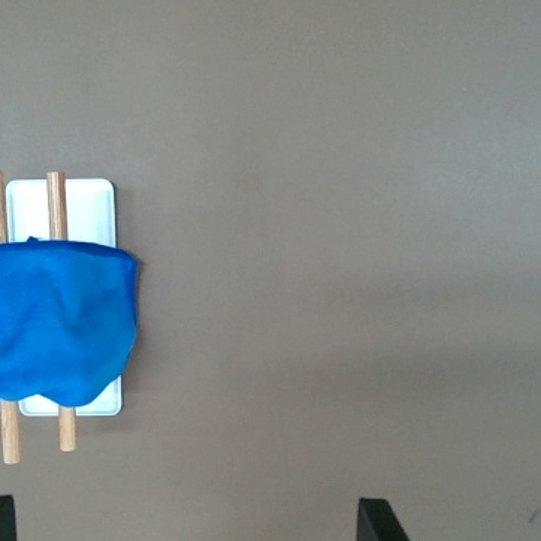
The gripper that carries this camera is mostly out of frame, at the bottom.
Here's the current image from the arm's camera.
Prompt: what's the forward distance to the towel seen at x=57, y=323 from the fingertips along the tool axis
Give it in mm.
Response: roughly 312 mm

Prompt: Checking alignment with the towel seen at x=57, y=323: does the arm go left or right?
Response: left

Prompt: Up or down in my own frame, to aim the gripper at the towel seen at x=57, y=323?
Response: up

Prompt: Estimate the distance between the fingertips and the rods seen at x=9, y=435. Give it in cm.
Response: roughly 36.6 cm

